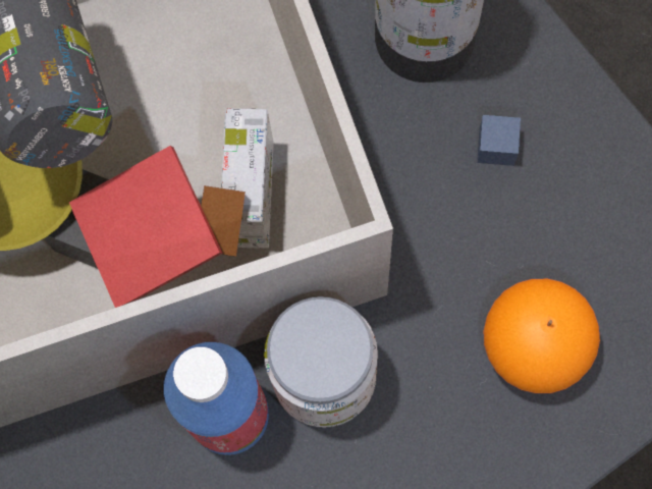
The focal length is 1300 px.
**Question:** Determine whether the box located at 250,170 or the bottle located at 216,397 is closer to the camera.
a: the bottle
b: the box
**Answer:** a

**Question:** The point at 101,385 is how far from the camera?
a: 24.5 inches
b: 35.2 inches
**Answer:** b

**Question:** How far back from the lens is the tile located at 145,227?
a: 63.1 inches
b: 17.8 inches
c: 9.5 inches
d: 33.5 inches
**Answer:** d

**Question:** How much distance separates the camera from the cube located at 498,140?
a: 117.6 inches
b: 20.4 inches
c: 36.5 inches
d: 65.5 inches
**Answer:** c

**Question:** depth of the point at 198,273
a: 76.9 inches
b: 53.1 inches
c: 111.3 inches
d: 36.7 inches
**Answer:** d

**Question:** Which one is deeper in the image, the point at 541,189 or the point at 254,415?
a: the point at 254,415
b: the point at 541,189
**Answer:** b

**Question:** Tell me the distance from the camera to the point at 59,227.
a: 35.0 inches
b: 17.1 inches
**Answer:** a

